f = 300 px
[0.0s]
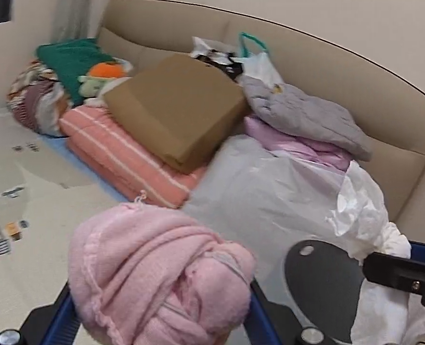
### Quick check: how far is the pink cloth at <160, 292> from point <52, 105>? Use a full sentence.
From the pink cloth at <160, 292> to point <52, 105> it is 118.4 cm.

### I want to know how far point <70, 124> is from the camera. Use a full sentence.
The image puts point <70, 124> at a depth of 95.2 cm.

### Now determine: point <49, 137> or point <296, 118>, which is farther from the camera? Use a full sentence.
Comparing point <296, 118> and point <49, 137>, the more distant object is point <49, 137>.

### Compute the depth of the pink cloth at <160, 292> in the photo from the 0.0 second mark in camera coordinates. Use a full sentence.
The pink cloth at <160, 292> in the photo from the 0.0 second mark lies at roughly 8.4 cm from the camera.

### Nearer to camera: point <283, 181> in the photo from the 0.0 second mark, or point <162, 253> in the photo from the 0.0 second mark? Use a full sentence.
Between point <283, 181> in the photo from the 0.0 second mark and point <162, 253> in the photo from the 0.0 second mark, the one that comes first in depth is point <162, 253> in the photo from the 0.0 second mark.

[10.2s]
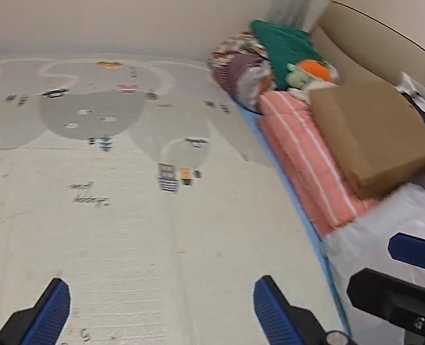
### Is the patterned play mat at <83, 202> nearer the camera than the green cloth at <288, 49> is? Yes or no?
Yes.

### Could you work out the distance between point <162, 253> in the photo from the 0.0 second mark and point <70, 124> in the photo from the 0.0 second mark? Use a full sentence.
A string stretched from point <162, 253> in the photo from the 0.0 second mark to point <70, 124> in the photo from the 0.0 second mark would measure 100.8 cm.

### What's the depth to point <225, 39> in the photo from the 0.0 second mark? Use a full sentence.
The distance from the camera to point <225, 39> in the photo from the 0.0 second mark is 110.2 cm.

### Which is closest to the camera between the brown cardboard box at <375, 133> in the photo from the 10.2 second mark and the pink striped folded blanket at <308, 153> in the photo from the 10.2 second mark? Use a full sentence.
When the brown cardboard box at <375, 133> in the photo from the 10.2 second mark and the pink striped folded blanket at <308, 153> in the photo from the 10.2 second mark are compared by distance to the camera, the closer is the brown cardboard box.

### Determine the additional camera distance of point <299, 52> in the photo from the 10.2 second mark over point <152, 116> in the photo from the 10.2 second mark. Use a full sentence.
Relative to the camera, point <299, 52> in the photo from the 10.2 second mark is deeper than point <152, 116> in the photo from the 10.2 second mark by 22.8 cm.

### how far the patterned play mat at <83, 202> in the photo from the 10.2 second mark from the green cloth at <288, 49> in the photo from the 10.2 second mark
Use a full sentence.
The Euclidean distance from the patterned play mat at <83, 202> in the photo from the 10.2 second mark to the green cloth at <288, 49> in the photo from the 10.2 second mark measures 108.7 cm.

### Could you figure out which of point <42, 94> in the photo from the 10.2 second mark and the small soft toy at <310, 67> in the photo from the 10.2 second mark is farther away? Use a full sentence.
Between the small soft toy at <310, 67> in the photo from the 10.2 second mark and point <42, 94> in the photo from the 10.2 second mark, the one that lies farther from the camera is the small soft toy at <310, 67> in the photo from the 10.2 second mark.

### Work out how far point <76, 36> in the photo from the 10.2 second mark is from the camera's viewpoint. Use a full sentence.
Point <76, 36> in the photo from the 10.2 second mark lies at roughly 130.1 cm from the camera.

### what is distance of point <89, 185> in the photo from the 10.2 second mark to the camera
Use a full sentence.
In camera coordinates, point <89, 185> in the photo from the 10.2 second mark has a depth of 69.8 cm.

